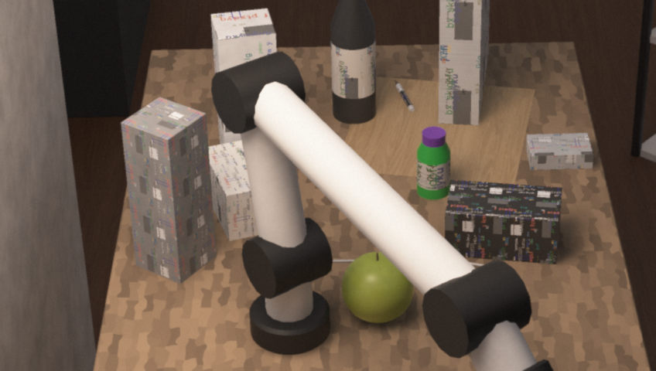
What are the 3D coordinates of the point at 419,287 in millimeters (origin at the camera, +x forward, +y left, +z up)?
(1678, -87, -97)

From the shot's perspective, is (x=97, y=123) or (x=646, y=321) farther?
(x=97, y=123)

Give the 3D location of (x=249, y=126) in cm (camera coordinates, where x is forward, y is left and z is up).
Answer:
(186.3, 8.3, 6.3)

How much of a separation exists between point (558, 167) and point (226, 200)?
1.482 ft

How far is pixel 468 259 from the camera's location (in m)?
2.13

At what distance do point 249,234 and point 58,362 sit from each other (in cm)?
51.5

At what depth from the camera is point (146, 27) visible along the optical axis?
416.3 centimetres

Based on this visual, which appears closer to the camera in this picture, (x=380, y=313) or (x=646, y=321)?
(x=380, y=313)

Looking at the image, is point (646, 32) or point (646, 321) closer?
point (646, 321)

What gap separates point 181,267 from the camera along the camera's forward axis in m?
2.10

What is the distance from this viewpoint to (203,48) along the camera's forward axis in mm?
4070

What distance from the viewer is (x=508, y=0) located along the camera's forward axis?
4.23m

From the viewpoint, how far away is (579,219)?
220.0 centimetres

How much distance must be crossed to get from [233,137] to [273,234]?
34.9 centimetres

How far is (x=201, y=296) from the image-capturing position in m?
2.09

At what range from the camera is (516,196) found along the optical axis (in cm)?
213.1

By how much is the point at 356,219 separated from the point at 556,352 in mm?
368

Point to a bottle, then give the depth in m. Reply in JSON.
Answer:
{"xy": [433, 165], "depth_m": 2.217}
